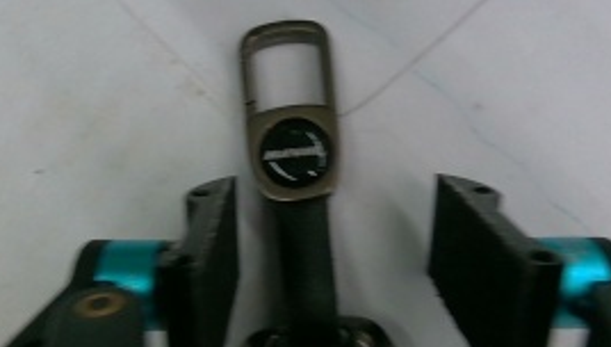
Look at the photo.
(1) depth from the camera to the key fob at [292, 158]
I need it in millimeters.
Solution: 104
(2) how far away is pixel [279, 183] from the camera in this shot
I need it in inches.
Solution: 4.0
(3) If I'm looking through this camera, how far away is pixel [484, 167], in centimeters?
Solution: 11.4
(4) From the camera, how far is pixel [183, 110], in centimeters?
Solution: 11.7
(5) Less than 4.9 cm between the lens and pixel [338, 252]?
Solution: No.
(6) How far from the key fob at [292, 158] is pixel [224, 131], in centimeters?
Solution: 2.1
